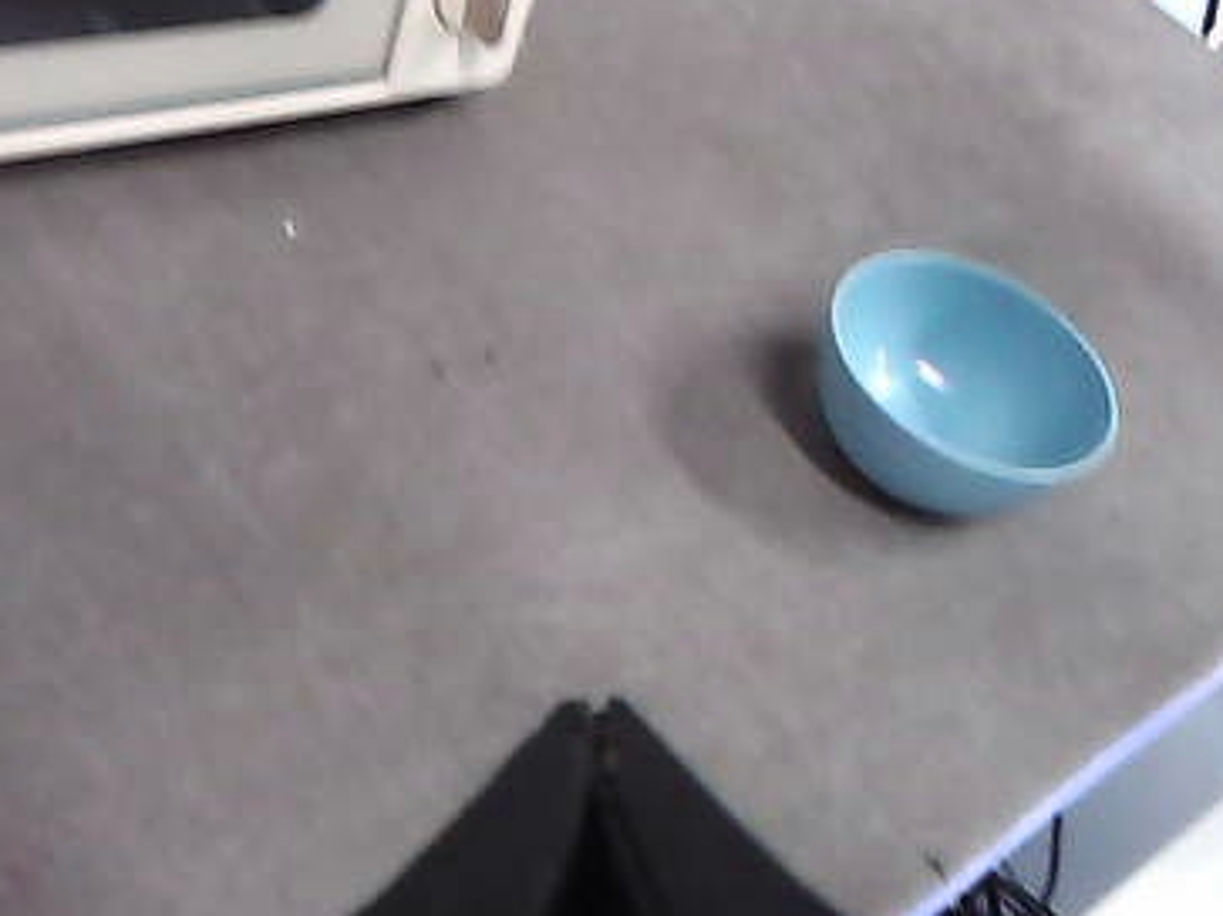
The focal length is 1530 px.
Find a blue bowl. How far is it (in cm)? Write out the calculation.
Pixel: (968, 378)
Edge pixels: (842, 276), (1054, 488)
Apparent size = sqrt((1054 - 842)^2 + (488 - 276)^2) = 300 px
True size: about 11.7 cm
Depth = focal length * true size / apparent size = 1530 * 11.7 / 300 = 59.7 cm
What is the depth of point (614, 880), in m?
0.10
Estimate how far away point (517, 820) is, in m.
0.11
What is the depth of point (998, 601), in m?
0.59
